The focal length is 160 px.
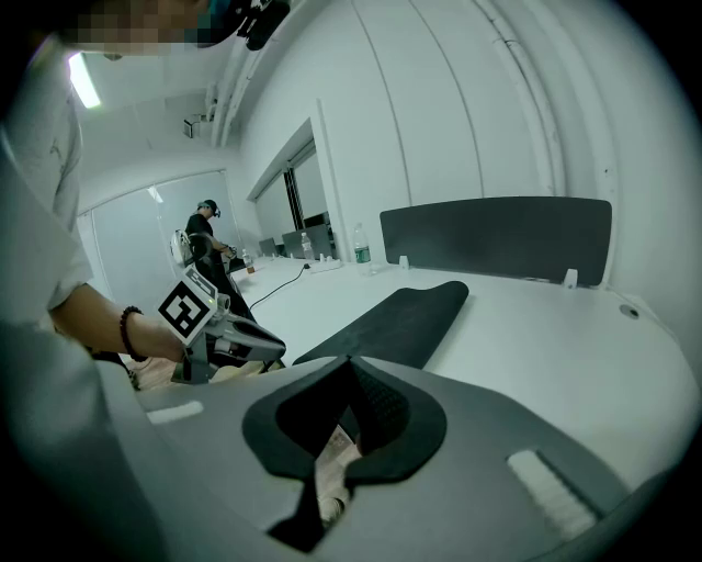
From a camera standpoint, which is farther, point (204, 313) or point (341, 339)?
point (341, 339)

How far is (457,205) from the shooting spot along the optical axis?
0.445 metres

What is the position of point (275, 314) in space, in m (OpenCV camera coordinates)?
(-0.255, 0.120, 0.525)

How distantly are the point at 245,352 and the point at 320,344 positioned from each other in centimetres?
16.9

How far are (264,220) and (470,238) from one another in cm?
267.2

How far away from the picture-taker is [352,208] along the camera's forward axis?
0.908 meters

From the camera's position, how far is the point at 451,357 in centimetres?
24.3

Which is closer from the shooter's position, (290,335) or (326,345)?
(326,345)

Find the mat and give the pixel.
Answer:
(400, 318)

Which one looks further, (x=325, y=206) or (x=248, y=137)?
(x=248, y=137)

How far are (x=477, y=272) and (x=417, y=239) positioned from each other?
0.247 m

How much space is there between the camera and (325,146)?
33.12 inches

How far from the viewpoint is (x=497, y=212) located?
0.368 m

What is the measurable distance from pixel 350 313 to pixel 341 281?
26.8cm

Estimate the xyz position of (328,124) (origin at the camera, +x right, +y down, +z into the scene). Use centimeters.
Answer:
(-13.8, -92.4, 77.8)

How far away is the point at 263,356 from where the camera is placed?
22.2 centimetres

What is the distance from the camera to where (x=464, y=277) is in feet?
1.639

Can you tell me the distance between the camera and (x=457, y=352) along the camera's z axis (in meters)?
0.246
